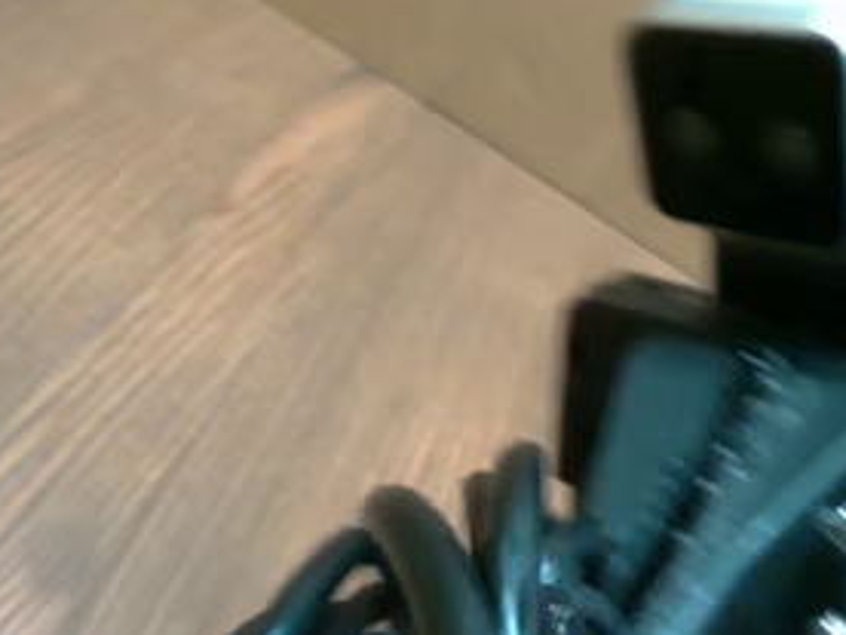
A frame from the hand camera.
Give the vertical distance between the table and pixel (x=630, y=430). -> 0.328 m.
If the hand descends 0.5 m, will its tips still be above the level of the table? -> No.
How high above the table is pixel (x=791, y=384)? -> 0.346 m.
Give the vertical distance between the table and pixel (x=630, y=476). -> 0.329 m.
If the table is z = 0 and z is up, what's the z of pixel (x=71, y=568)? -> 0.000 m.
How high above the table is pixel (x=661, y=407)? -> 0.332 m.
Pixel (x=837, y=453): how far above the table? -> 0.349 m.
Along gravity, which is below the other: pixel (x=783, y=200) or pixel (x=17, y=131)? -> Pixel (x=17, y=131).
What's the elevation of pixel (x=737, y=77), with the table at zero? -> 0.376 m.
